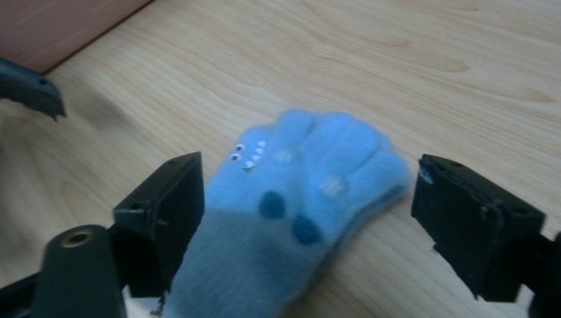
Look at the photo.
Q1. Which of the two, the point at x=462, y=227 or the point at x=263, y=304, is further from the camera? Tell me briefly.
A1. The point at x=263, y=304, by depth.

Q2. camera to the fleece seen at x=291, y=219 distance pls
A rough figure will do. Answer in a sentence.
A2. The depth is 13 cm.

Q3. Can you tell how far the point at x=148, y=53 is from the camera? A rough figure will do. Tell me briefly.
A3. 23 cm.

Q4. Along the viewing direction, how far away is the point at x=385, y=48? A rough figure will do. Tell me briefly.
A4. 21 cm, roughly.

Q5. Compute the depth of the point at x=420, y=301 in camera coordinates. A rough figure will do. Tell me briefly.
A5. Somewhere near 13 cm.

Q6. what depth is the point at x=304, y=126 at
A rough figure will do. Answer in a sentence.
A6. I'd estimate 17 cm.

